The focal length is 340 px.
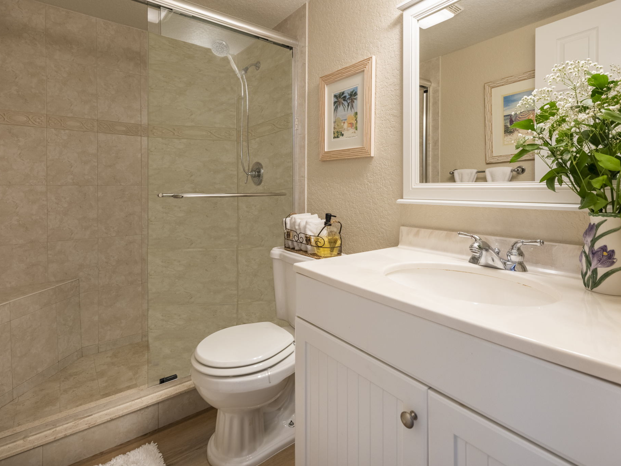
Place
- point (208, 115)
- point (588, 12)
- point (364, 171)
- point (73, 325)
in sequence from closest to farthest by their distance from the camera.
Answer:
point (588, 12), point (364, 171), point (208, 115), point (73, 325)

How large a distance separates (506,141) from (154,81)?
5.08 feet

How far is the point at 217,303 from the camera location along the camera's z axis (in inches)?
74.4

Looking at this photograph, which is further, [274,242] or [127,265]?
[127,265]

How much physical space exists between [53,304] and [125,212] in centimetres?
72

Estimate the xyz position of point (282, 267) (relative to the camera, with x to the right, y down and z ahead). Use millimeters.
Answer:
(-137, 166, 1647)

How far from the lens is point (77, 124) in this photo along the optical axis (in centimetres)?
219

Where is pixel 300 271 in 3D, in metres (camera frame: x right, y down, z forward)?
(-0.03, 0.11, 1.02)

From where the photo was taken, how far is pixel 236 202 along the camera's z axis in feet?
6.31

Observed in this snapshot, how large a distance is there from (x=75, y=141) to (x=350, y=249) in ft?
6.30

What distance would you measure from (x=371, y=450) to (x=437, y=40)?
4.25ft

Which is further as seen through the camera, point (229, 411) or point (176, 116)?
point (176, 116)

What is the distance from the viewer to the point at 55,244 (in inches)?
84.4

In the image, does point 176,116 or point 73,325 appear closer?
point 176,116

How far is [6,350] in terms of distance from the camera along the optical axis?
5.55ft

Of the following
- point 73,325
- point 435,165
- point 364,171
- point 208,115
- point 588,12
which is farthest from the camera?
point 73,325

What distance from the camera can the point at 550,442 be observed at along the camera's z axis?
522 millimetres

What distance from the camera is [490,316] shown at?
63 centimetres

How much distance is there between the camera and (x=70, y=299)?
2.16 metres

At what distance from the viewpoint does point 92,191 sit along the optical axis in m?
2.27

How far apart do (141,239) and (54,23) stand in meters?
1.44

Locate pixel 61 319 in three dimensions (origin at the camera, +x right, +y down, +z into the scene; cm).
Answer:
(-153, 53, 207)

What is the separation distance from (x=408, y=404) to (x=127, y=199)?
2.31 m
